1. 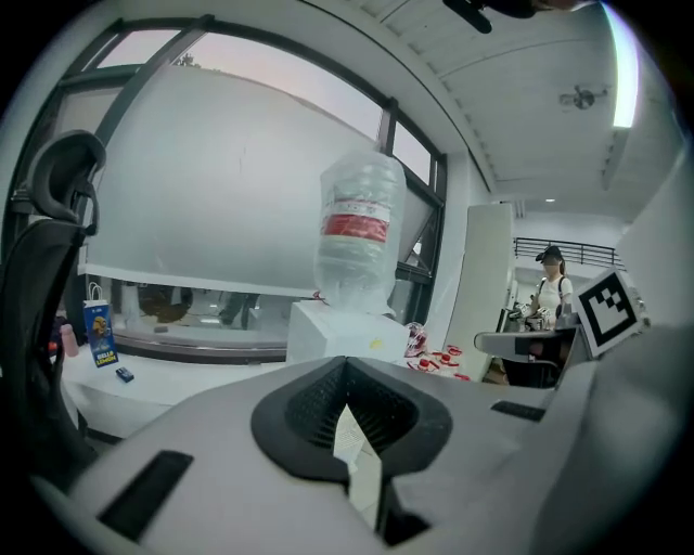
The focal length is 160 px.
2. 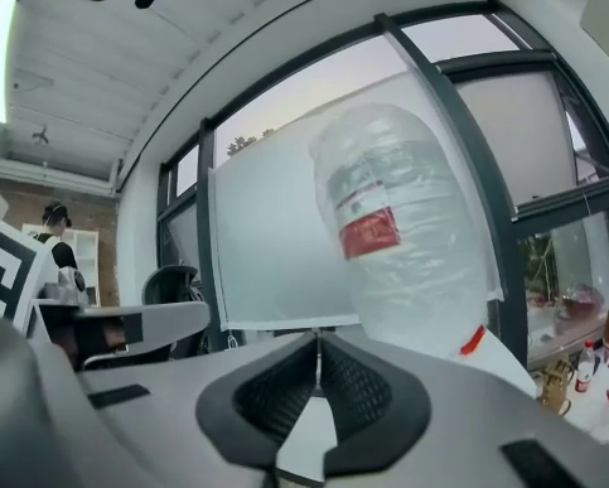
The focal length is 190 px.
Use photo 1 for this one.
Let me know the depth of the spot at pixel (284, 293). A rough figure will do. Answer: 894 millimetres
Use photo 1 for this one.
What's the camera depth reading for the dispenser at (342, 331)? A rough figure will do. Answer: 357 millimetres
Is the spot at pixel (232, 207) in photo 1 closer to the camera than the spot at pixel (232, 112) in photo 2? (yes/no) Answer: yes
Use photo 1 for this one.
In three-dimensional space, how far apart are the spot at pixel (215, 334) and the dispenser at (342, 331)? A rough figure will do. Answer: 819 millimetres
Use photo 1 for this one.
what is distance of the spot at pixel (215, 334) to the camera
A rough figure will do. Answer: 727 millimetres
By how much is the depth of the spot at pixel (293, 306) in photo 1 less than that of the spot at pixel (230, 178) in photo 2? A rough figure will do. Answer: 828 millimetres
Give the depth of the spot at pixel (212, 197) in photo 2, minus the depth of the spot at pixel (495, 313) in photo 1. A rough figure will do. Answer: 395 millimetres
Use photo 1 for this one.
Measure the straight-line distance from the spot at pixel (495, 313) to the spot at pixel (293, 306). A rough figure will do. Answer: 1494 millimetres
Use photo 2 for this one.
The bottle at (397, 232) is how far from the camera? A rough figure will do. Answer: 239 millimetres
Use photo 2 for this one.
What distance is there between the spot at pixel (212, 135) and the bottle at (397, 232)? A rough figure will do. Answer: 1952 millimetres
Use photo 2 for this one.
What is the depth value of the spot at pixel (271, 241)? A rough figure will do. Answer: 1132 millimetres
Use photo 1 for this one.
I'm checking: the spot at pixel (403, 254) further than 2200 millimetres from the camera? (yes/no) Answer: no
